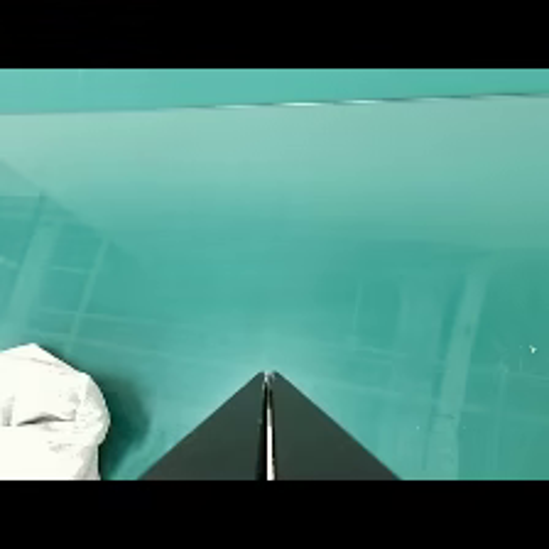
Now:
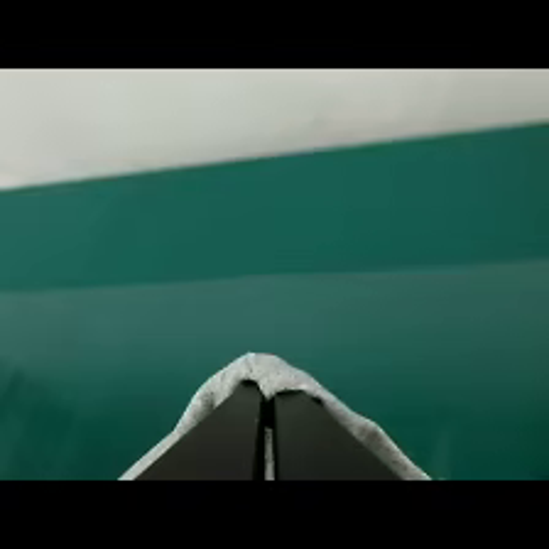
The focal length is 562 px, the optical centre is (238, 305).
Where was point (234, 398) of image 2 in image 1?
on the gripper
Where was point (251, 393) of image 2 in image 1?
on the gripper
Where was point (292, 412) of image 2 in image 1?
on the gripper
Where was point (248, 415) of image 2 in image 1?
on the gripper
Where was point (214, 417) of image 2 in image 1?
on the gripper
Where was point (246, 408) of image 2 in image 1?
on the gripper
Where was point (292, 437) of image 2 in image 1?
on the gripper
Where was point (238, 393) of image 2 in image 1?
on the gripper
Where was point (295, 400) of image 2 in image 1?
on the gripper
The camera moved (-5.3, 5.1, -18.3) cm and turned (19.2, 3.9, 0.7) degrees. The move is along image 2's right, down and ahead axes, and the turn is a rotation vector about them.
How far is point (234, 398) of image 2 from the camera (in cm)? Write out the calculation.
In image 1: it moves with the camera, so can't triangulate
Depth by eye ≈ 14.5 cm
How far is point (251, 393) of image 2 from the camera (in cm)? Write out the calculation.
In image 1: it moves with the camera, so can't triangulate
Depth by eye ≈ 14.9 cm
